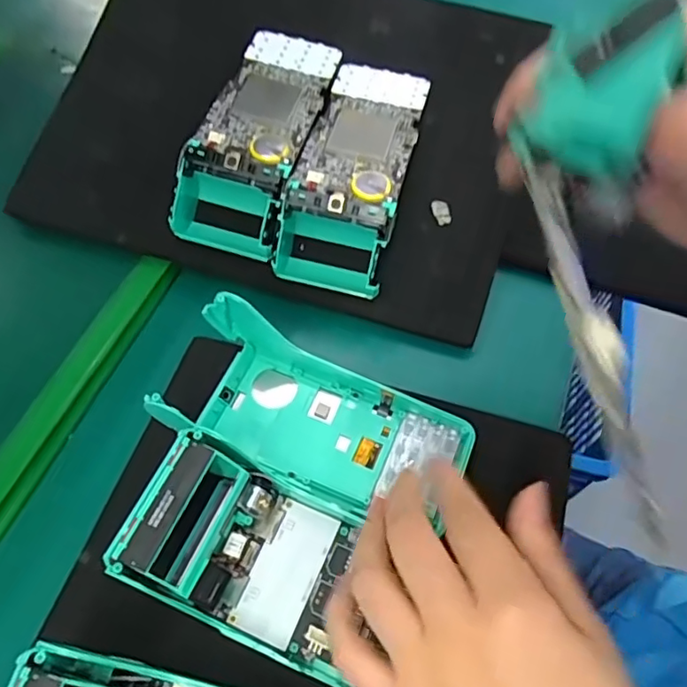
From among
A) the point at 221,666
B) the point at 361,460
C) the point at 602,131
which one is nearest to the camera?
the point at 602,131

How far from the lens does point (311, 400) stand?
1.147ft

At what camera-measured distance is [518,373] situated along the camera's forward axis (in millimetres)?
378

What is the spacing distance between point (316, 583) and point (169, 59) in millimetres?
377

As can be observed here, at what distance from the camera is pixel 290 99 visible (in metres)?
0.395

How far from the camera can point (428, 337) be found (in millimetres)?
386

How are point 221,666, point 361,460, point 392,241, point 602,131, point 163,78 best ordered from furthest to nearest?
point 163,78
point 392,241
point 361,460
point 221,666
point 602,131

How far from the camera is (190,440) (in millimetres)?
274

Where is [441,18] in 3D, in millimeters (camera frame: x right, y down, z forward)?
(72, -240, 421)

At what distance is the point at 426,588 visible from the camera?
0.223 m

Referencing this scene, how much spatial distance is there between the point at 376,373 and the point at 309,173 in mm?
140

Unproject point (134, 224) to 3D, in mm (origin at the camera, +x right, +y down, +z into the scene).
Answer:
(-147, -84, 401)

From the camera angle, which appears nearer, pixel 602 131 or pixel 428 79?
pixel 602 131

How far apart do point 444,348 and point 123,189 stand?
256 mm

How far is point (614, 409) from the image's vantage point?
0.167 m

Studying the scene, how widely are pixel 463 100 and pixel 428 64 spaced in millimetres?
36

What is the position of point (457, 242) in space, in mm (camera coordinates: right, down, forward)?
(77, -69, 389)

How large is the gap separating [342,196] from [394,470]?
0.541 feet

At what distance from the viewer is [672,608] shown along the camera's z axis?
35.7 centimetres

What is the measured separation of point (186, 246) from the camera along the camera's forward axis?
388mm

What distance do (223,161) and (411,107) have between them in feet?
0.450

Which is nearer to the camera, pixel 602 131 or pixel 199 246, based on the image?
pixel 602 131

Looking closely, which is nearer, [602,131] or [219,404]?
[602,131]
